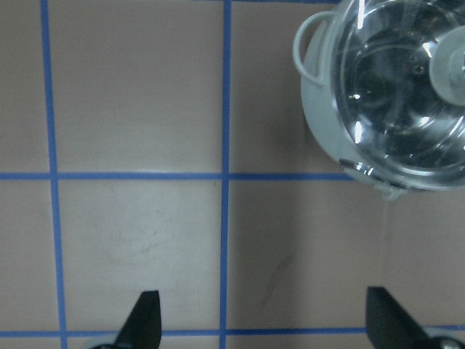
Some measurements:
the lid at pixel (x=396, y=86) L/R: right
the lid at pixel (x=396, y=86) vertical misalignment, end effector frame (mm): up by 136
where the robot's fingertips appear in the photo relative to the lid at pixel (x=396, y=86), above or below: below
